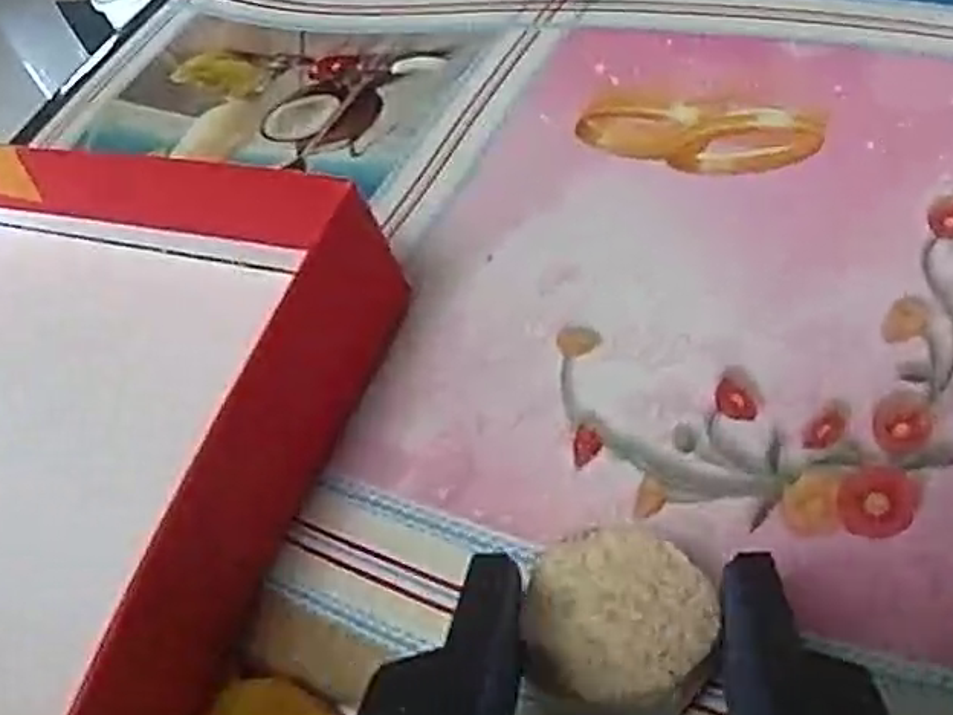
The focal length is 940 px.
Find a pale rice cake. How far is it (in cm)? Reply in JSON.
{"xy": [622, 619], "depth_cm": 11.7}
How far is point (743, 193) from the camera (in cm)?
17.7
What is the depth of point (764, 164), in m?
0.180
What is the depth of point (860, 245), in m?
0.162
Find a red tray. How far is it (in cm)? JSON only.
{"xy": [258, 483], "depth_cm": 14.1}
